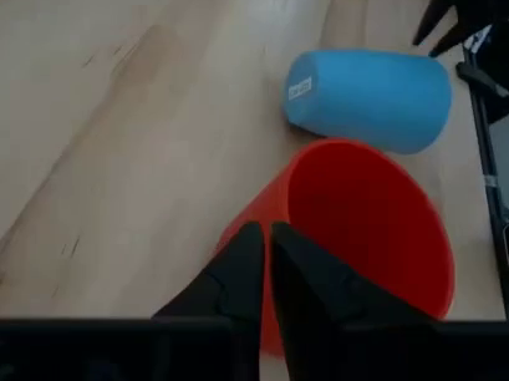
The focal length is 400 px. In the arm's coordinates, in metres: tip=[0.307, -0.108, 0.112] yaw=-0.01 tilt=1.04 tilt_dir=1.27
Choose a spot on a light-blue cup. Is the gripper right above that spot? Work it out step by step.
Light-blue cup: pixel (371, 96)
Spot straight below the gripper: (147, 340)
Offset right in the picture ≈ 0.120 m
Offset up in the picture ≈ 0.159 m
Picture right, in the arm's axes = (cos(yaw), sin(yaw)) = (cos(-0.01), sin(-0.01)) = (1.000, -0.010)
Picture up, in the arm's axes = (-sin(yaw), cos(yaw)) = (0.010, 1.000)
Move = offset right × picture right + offset up × picture up = 0.120 × (1.000, -0.010) + 0.159 × (0.010, 1.000) = (0.122, 0.158) m
New position = tip + move = (0.307, -0.108) + (0.122, 0.158) = (0.429, 0.050) m
Distance to move = √(0.122² + 0.158²) = 0.200 m
Lined up (within 0.02 m)? 0.200 ≥ 0.02, so no
